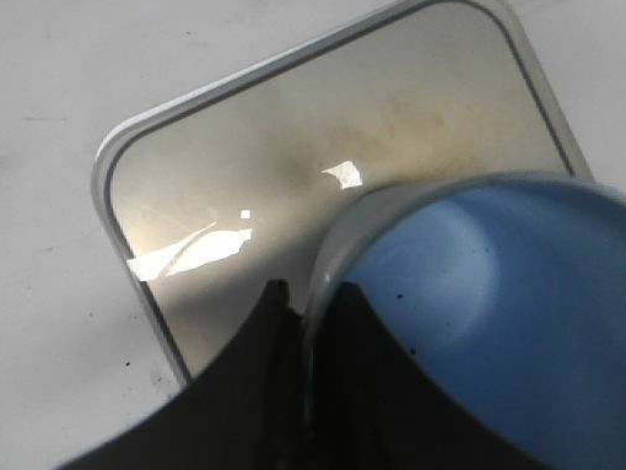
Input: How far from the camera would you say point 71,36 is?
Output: around 8.4 inches
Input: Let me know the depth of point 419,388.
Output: around 3.3 inches
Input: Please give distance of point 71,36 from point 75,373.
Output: around 4.7 inches
